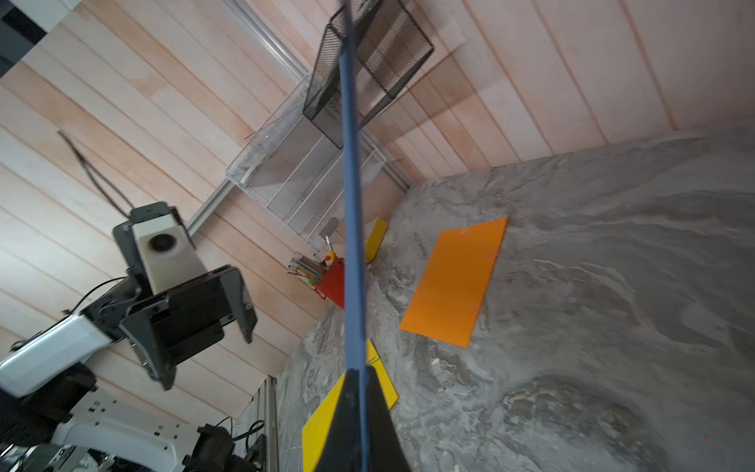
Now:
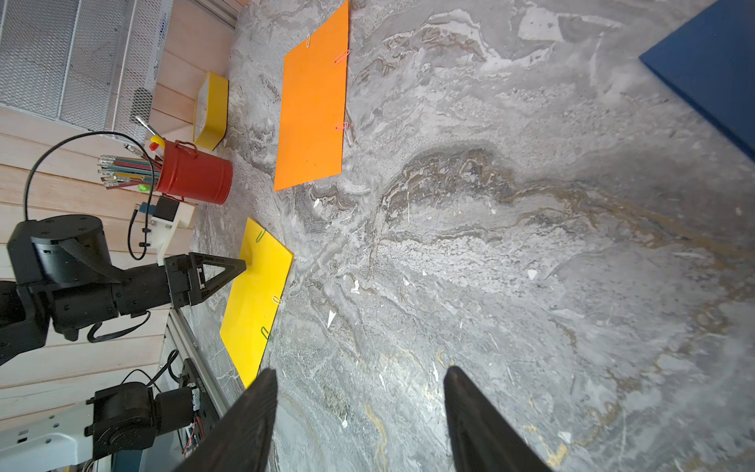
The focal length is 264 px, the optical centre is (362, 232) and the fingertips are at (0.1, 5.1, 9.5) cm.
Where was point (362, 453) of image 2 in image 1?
out of view
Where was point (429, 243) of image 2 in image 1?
out of view
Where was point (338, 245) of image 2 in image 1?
[446, 415]
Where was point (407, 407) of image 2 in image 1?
out of view
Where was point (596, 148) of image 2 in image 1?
out of view
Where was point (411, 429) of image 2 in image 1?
out of view
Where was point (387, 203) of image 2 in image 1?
[508, 403]
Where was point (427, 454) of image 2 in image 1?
out of view
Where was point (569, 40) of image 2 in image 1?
[741, 351]
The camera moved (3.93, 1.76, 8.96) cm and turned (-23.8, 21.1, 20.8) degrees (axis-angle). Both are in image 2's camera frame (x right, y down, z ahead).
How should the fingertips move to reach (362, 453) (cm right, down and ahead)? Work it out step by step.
Match in image 1: out of view, so can't triangulate
Estimated depth ≈ 24.7 cm
Right of the camera ≈ 0.0 cm
Down from the camera ≈ 19.3 cm
From the fingertips = (right, down, depth) - fingertips = (0.0, 19.3, 24.7) - (0.1, 5.1, 9.5) = (-0.1, 14.2, 15.2) cm
Between the fingers? no
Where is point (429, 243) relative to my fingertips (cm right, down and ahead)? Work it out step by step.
Match in image 1: out of view, so can't triangulate
Estimated depth ≈ 22.6 cm
Right of the camera = (x - centre x) * depth / focal length = (429 - 362) * 22.6 / 264 = 5.7 cm
Down from the camera = (y - centre y) * depth / focal length = (243 - 232) * 22.6 / 264 = 0.9 cm
From the fingertips = (right, down, depth) - fingertips = (5.7, 0.9, 22.6) - (0.1, 5.1, 9.5) = (5.6, -4.2, 13.1) cm
Between the fingers? no
